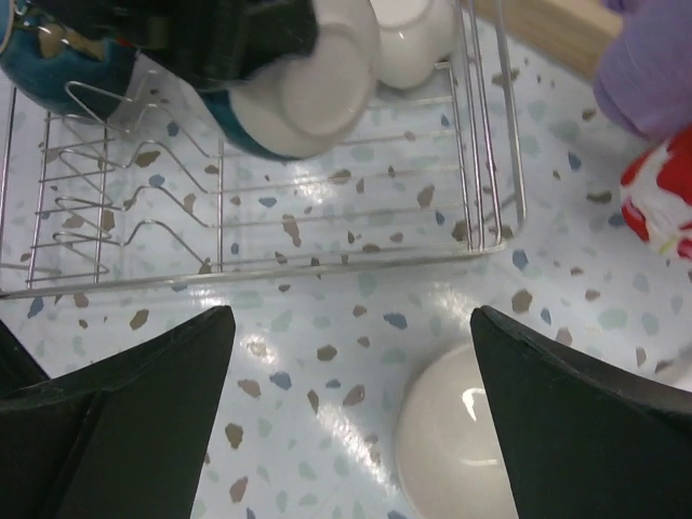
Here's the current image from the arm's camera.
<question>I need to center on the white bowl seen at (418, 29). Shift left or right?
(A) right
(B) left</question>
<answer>A</answer>
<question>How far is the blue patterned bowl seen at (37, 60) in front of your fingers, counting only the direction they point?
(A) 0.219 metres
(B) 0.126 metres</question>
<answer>A</answer>
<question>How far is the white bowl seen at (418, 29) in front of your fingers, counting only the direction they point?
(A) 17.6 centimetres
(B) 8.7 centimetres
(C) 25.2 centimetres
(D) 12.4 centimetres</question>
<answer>C</answer>
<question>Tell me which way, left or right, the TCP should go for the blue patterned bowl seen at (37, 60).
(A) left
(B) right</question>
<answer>A</answer>
